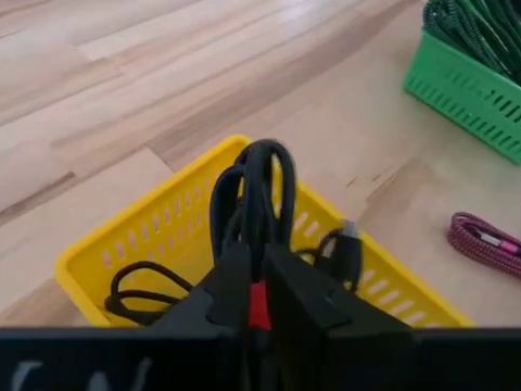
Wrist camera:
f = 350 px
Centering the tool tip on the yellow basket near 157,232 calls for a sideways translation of 0.044 m left.
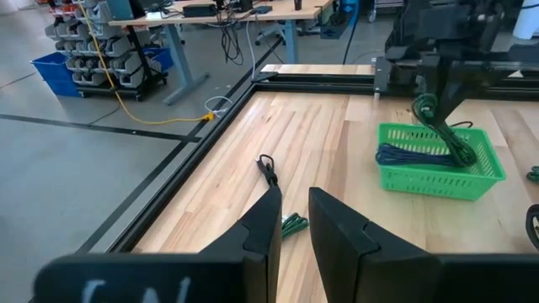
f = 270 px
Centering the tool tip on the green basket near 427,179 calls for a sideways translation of 0.205 m right.
